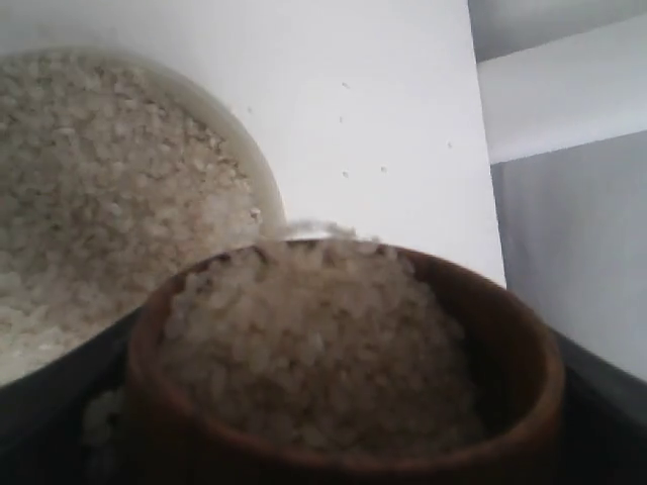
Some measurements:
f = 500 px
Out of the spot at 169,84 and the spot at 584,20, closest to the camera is the spot at 169,84.
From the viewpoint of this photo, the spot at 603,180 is 39.0 cm away.
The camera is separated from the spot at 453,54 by 38.2 cm.
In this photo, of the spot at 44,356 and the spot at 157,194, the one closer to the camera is the spot at 44,356.
